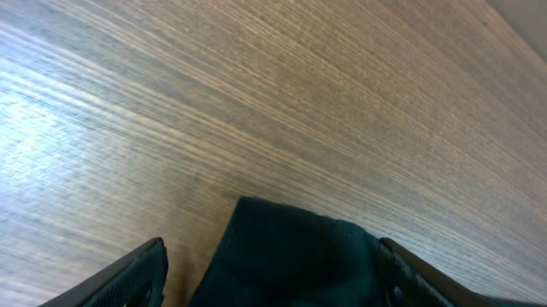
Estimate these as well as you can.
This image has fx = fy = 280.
- the dark cloth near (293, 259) left/right from fingers: 1.1 cm right
- fingers to the dark cloth forward along the gripper's pointing direction: 3.8 cm
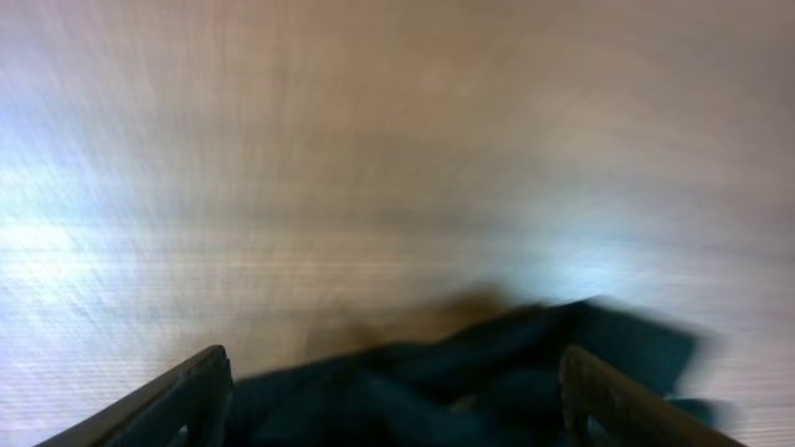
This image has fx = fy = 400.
- the dark cloth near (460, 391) left/right from fingers: 3.2 cm right
- fingers to the dark cloth forward along the gripper's pointing direction: 7.6 cm
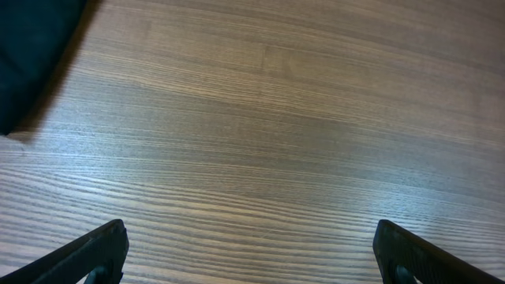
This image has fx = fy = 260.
- the black cloth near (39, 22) left/right from fingers: 24.1 cm left
- fingers to the black cloth forward along the gripper's pointing direction: 24.5 cm
